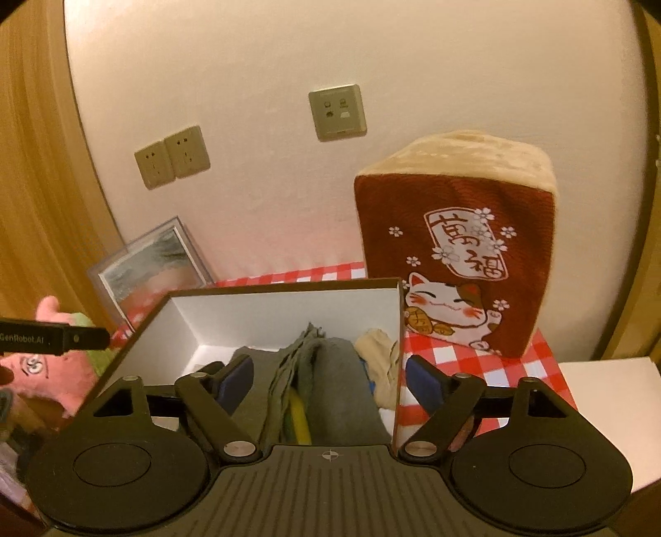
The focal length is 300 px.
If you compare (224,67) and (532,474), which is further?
(224,67)

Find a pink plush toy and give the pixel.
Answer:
[54, 372]

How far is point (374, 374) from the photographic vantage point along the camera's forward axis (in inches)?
13.37

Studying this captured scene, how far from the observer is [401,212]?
324 mm

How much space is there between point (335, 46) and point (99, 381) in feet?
1.92

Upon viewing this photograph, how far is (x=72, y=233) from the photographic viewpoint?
465 mm

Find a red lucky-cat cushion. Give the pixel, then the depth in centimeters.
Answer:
(455,256), 31.2 centimeters

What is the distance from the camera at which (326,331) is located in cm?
39.7

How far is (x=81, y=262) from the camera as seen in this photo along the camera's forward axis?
49.0 cm

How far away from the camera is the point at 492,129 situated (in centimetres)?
43.1

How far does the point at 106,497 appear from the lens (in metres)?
0.03

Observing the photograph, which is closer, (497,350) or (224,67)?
(497,350)

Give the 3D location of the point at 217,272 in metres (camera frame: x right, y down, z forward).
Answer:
(-0.248, -0.031, 0.651)

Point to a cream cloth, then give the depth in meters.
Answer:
(378, 351), 0.360 meters

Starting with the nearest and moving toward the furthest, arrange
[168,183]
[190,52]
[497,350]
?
[497,350]
[190,52]
[168,183]

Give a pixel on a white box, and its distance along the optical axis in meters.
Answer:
(265, 310), 0.397 meters

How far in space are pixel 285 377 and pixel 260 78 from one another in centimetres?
46.4

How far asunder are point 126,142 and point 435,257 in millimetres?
629

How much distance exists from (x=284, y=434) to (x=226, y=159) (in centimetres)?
47.0

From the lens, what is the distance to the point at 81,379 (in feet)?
1.15

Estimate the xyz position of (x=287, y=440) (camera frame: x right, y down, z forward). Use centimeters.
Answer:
(-4.0, 14.5, 26.3)
